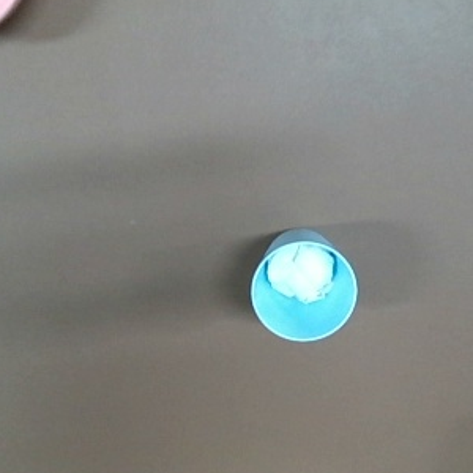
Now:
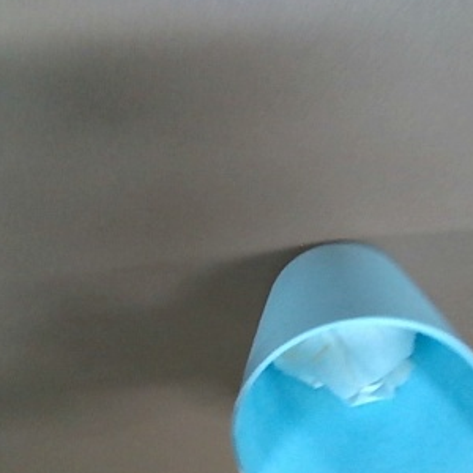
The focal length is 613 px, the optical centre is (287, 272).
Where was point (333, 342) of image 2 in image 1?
[296, 273]
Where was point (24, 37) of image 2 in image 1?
[160, 140]
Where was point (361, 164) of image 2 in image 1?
[306, 192]
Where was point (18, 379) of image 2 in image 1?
[142, 302]
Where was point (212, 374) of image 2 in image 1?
[238, 298]
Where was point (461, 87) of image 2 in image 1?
[348, 157]
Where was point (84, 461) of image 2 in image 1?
[172, 349]
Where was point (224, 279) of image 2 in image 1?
[245, 248]
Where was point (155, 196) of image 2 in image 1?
[213, 208]
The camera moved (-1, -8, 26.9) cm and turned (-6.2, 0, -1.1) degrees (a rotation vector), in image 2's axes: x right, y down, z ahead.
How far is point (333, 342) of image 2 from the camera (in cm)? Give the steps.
Match in image 1: (296, 273)
Lens distortion: small
Corrected for the turn = (296, 273) rotated by (6.2, 0, 1.1) degrees = (297, 207)
Shift in y = 207 − 342 = -135 px
Pixels from centre = 207 − 272 = -65 px
Depth = (focal length × move down − pixels from centre × move ahead) ÷ shift = (613 × (-8) − (-65) × 26.9) ÷ (-135) = (-4904 − (-1748.5)) ÷ (-135) = -3155.5 ÷ (-135) = 23.4 cm
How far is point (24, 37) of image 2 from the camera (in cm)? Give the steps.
Match in image 1: (160, 140)
Lens distortion: small
Corrected for the turn = (160, 140) rotated by (6.2, 0, 1.1) degrees = (159, 66)
Shift in x = 159 − 24 = 135 px
Pixels from centre = 159 − 287 = -128 px
Depth = (focal length × move right − pixels from centre × move ahead) ÷ shift = (613 × (-1) − (-128) × 26.9) ÷ 135 = (-613 − (-3443.2)) ÷ 135 = 2830.2 ÷ 135 = 21.0 cm
